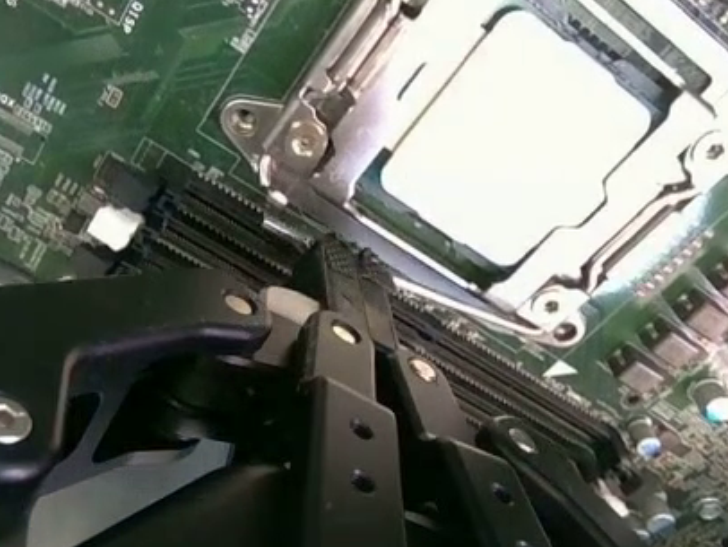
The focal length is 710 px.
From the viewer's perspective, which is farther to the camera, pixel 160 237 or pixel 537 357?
pixel 537 357

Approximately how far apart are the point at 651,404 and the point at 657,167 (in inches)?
2.86

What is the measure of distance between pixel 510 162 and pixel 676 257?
5.1cm

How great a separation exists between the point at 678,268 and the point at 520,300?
0.038 metres

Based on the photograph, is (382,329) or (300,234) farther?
(300,234)

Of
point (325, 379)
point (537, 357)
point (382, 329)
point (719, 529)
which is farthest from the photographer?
point (719, 529)

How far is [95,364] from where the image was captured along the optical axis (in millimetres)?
83

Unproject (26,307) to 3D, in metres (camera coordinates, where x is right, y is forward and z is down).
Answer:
(-0.041, 0.083, 0.004)

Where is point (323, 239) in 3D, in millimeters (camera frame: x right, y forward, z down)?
(-9, 159, -7)

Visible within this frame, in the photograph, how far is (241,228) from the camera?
0.522ft

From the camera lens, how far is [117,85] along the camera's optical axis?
145 mm

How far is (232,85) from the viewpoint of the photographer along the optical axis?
146 mm

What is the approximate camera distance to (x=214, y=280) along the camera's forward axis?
112mm

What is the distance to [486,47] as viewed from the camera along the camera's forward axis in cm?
13.8

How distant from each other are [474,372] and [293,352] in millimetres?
80

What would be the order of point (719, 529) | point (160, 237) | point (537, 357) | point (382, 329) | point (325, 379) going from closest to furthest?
1. point (325, 379)
2. point (382, 329)
3. point (160, 237)
4. point (537, 357)
5. point (719, 529)

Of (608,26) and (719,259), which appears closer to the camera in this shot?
(608,26)

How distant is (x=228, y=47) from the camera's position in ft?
0.468

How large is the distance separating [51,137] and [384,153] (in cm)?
7.2

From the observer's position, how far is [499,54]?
139mm

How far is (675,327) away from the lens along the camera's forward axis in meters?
0.180

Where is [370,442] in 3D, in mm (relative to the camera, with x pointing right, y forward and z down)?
(1, 90, 21)
